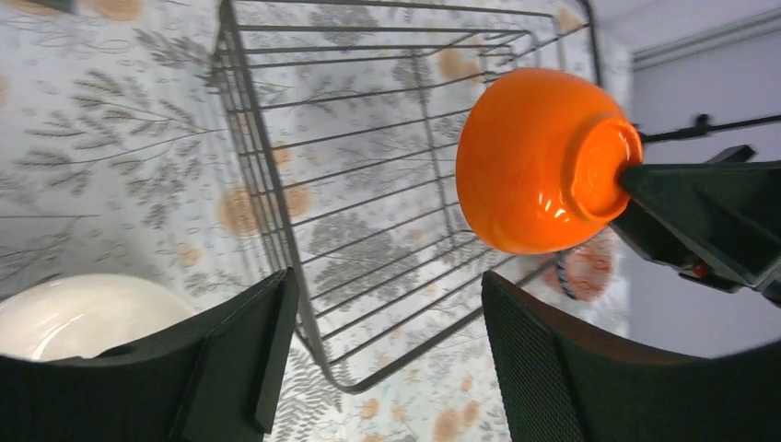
Operator: how far is the white bowl at (79,315) from the orange bowl at (549,143) in real life
I need it in cm. Number only.
Robot: 28.4
Operator: How much is the width of the orange bowl at (549,143) in cm? Number only.
Robot: 9.6
Operator: Give the depth of the orange bowl at (549,143) relative to the camera. I need it in cm. Number only.
Robot: 19.8
